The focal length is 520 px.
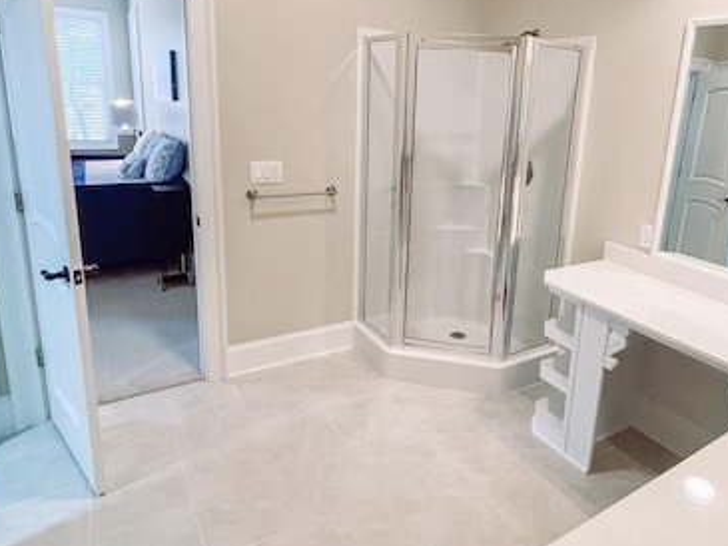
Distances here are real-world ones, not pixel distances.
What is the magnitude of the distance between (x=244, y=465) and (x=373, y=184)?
161 centimetres

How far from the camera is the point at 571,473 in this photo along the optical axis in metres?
2.25

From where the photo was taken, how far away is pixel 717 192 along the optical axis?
196cm

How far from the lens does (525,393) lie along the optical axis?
2872mm

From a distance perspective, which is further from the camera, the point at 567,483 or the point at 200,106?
the point at 200,106

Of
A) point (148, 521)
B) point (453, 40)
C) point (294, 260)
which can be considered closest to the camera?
point (148, 521)

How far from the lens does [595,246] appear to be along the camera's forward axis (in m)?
2.58

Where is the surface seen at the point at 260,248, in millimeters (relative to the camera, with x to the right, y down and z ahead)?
(-537, -157, 3024)

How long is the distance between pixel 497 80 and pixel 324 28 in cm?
98

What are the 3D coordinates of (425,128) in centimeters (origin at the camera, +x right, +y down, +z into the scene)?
(38, -84, 291)

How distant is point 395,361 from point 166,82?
12.9 ft

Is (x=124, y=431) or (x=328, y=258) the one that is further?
(x=328, y=258)

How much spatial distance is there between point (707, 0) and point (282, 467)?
2.67 meters

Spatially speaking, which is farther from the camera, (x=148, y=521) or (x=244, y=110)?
(x=244, y=110)

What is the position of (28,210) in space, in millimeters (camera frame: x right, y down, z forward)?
(-1356, -284, 2432)

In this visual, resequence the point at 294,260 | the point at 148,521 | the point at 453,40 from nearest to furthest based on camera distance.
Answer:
the point at 148,521 → the point at 453,40 → the point at 294,260

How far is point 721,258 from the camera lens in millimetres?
1986

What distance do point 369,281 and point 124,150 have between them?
4802 millimetres

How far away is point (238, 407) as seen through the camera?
9.41 feet

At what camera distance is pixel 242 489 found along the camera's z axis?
7.58ft

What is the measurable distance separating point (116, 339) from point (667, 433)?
324 cm

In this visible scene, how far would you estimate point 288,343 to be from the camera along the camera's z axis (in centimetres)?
325

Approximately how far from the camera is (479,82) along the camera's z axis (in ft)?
9.12
